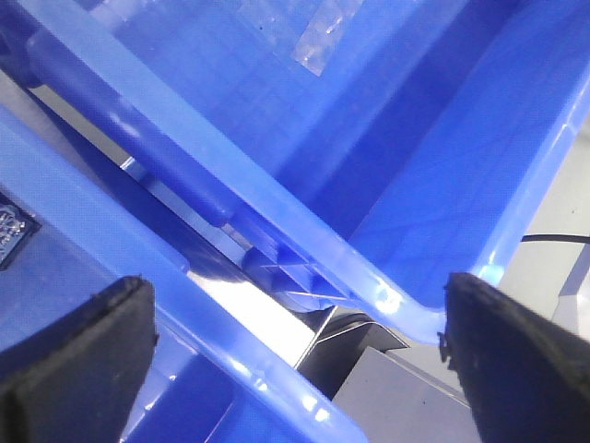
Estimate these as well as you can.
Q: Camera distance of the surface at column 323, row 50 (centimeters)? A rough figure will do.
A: About 37 centimeters from the camera.
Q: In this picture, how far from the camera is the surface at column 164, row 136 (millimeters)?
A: The depth is 175 millimeters.
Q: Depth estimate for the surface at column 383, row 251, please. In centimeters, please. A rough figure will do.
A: The camera is 28 centimeters from the surface at column 383, row 251.
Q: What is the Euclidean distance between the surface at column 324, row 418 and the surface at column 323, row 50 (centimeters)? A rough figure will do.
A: It's about 29 centimeters.
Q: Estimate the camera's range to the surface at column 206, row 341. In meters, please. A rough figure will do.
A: About 0.16 meters from the camera.
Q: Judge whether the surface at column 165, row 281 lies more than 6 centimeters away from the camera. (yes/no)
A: Yes
